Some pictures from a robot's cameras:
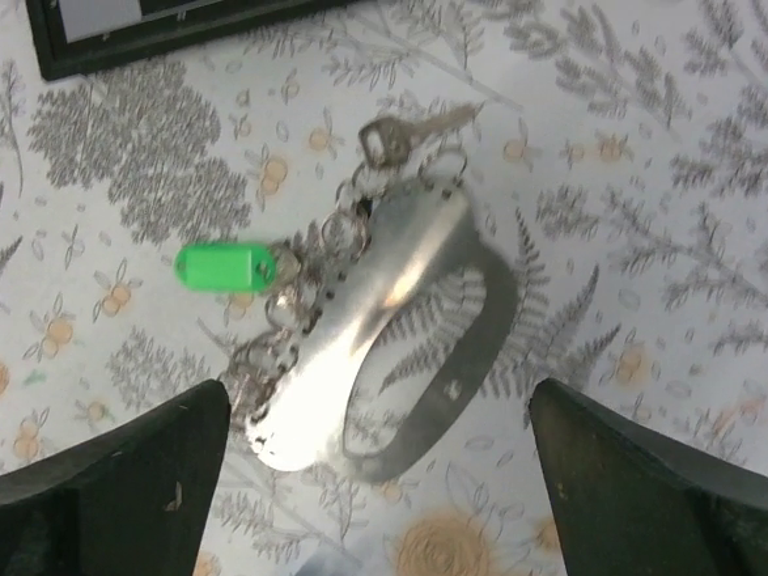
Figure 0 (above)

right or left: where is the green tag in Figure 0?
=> left
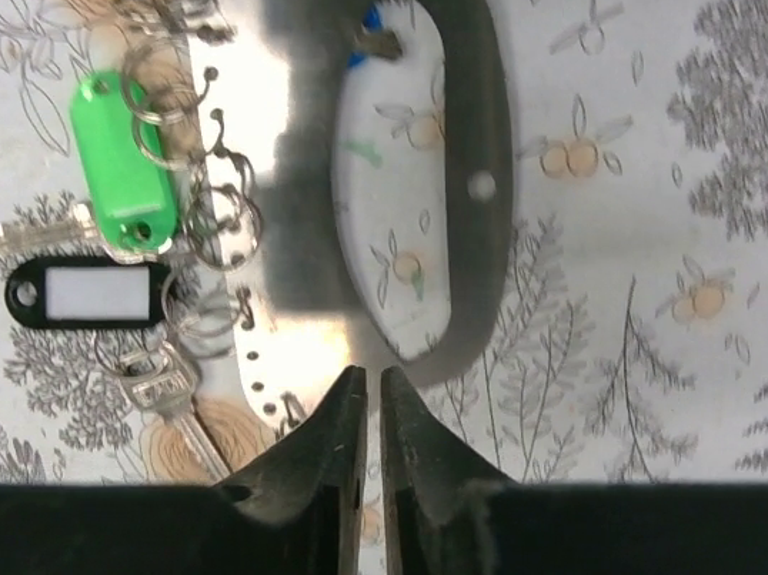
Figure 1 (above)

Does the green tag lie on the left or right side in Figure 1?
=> left
